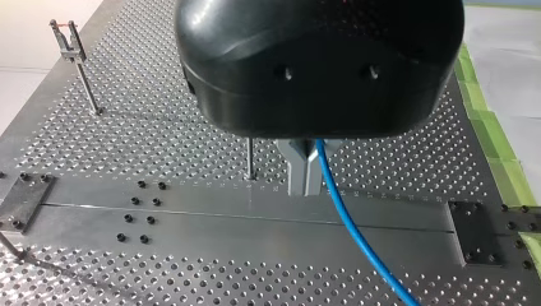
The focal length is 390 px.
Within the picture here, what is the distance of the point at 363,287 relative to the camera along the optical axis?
0.478 m

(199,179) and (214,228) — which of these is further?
(199,179)

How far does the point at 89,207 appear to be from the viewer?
1.793ft

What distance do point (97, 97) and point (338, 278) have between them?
528 millimetres

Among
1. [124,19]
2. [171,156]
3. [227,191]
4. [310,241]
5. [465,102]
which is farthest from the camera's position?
[124,19]

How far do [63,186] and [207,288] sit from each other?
274 millimetres

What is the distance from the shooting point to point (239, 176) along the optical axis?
59.1 centimetres

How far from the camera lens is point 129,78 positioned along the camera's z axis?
0.746 m

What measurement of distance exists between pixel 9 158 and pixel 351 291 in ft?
1.789

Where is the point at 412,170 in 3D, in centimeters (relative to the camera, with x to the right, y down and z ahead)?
(21.6, 0.8, 60.7)

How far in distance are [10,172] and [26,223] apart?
10.9cm

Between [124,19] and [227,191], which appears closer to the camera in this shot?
[227,191]

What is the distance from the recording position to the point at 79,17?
1.630 metres

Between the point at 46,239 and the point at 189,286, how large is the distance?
0.674ft

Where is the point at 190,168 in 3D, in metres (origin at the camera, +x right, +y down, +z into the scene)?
(-0.130, 0.006, 0.598)

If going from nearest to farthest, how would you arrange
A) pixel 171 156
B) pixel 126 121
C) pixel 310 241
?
pixel 310 241
pixel 171 156
pixel 126 121

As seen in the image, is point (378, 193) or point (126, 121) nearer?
point (378, 193)

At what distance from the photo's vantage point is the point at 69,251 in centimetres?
50.0

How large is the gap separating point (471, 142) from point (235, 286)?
1.501 feet

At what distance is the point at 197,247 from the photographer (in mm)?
508

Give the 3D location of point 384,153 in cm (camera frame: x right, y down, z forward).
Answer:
(17.8, -1.8, 62.9)

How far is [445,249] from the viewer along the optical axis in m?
0.518

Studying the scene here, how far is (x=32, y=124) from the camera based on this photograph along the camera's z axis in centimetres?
65.3
